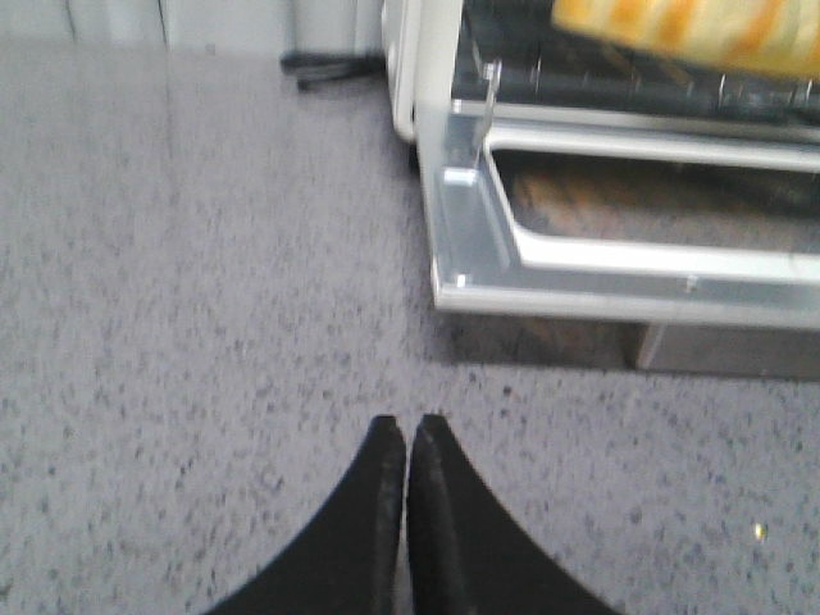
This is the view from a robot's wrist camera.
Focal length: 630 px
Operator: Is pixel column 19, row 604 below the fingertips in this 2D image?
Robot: yes
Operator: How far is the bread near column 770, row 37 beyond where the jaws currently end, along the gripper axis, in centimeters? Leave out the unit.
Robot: 20.6
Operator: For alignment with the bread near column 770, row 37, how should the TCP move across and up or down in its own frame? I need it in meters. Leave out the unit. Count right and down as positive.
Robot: (0.164, -0.074)
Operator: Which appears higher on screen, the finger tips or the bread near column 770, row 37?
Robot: the bread near column 770, row 37
